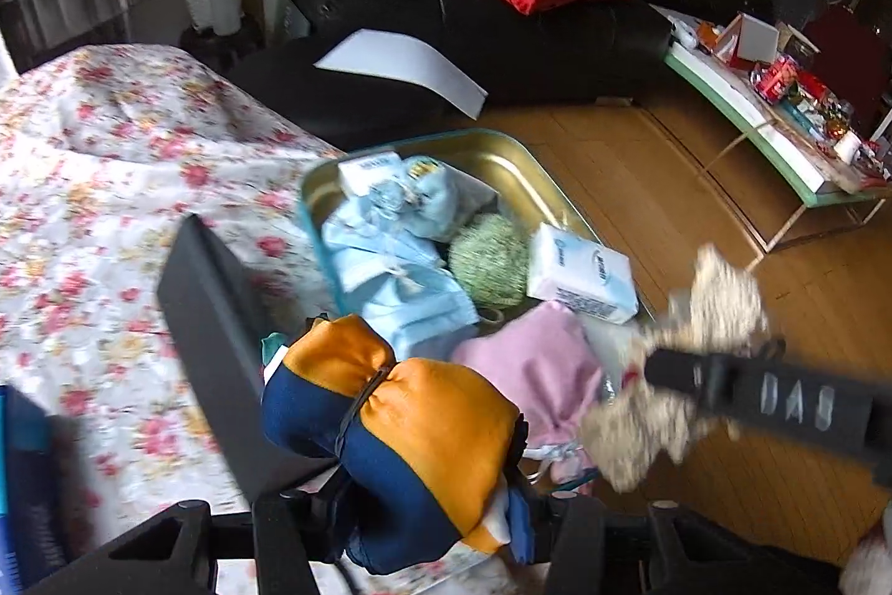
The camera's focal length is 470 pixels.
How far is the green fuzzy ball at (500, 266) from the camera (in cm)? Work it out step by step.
Physical span ≈ 6.6 cm
Edges: (468, 223), (527, 303)
Apparent span = √((527 - 468)² + (303 - 223)²) = 99 px
Distance from the camera = focal length · physical span / apparent span = 470 · 6.6 / 99 = 31.3 cm
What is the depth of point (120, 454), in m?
0.229
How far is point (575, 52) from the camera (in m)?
0.901
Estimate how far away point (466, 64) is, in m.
0.841
